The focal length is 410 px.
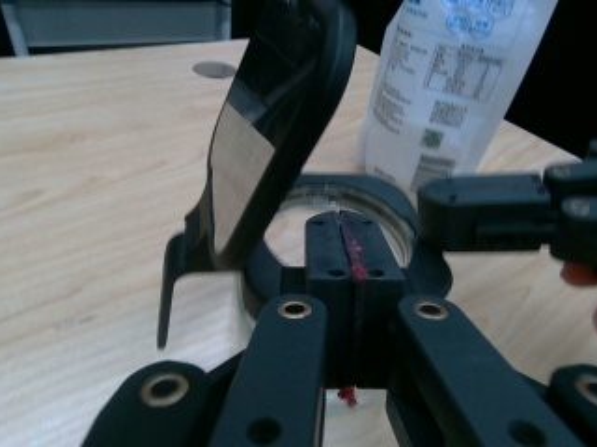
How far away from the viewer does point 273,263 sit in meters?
0.12

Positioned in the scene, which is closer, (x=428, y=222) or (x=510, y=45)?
(x=428, y=222)

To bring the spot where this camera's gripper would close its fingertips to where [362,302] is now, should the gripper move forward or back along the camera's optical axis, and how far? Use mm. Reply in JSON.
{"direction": "back", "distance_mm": 34}

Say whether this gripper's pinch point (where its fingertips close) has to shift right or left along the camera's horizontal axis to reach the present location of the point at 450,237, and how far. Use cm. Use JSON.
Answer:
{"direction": "right", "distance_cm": 4.1}

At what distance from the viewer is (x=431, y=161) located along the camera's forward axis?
0.914 ft

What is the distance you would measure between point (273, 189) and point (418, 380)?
58 millimetres

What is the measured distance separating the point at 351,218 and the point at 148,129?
274mm

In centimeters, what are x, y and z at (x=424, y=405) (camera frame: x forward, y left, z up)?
(6.8, -2.1, -3.1)

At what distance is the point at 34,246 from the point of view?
8.98 inches

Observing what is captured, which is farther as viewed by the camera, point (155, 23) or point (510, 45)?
point (155, 23)

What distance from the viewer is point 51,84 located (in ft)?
1.23

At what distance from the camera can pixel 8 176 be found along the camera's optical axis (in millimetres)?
271

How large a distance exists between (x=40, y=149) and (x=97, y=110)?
7.2 centimetres

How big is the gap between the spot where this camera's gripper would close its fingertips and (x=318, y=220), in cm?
1.0

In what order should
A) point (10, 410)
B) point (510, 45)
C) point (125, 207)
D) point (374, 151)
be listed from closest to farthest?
point (10, 410)
point (510, 45)
point (125, 207)
point (374, 151)

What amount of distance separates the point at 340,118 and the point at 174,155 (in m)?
0.17

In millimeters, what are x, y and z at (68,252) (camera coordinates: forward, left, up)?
(229, 131, -16)

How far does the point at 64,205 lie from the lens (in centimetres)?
25.6

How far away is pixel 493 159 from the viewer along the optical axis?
1.267 feet

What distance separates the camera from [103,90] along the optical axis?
380 millimetres

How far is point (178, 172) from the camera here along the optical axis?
30.0 cm

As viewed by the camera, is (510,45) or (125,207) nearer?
(510,45)

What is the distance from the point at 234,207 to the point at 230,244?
1.2 centimetres

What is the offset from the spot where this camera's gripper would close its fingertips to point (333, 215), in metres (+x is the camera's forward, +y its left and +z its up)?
(0.009, -0.001, 0.010)

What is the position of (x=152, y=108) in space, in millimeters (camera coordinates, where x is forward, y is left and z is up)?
(367, 133, 104)

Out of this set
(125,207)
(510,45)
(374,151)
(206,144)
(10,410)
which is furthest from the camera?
(206,144)

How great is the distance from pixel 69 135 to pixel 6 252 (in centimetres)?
12.9
